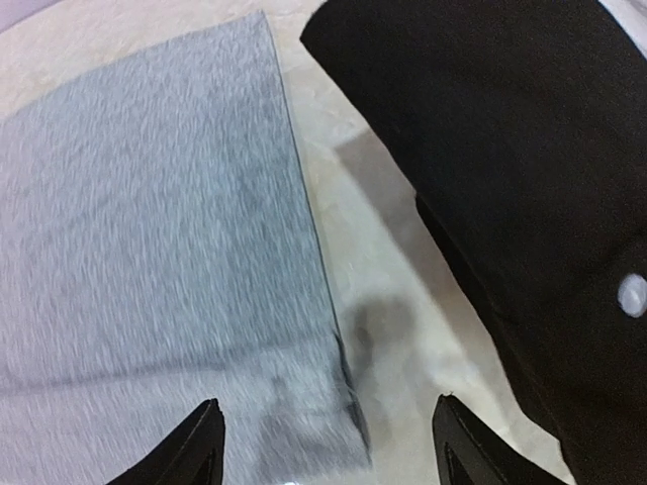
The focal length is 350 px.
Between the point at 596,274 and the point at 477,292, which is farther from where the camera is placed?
the point at 477,292

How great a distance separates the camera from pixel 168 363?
0.175 m

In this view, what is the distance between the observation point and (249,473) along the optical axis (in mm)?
165

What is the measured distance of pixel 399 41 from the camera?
0.308ft

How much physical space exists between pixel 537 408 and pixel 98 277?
0.867 feet

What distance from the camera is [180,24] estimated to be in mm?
220

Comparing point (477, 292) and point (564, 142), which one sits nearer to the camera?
point (564, 142)

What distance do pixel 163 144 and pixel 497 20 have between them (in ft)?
0.644

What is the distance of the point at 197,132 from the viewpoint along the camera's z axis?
202mm

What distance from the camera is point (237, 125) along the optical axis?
8.02 inches

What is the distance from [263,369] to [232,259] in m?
0.063

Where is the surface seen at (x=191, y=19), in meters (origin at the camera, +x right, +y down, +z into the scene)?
(-0.106, -0.176, 0.221)

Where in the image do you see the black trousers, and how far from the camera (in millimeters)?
(505, 152), 84 millimeters

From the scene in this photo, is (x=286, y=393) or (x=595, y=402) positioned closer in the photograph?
(x=595, y=402)

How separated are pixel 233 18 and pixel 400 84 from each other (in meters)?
0.200

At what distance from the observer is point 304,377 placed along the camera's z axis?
0.178m

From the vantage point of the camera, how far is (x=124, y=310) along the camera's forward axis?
0.588 ft

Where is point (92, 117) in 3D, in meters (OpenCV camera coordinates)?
(-0.171, -0.091, 0.202)
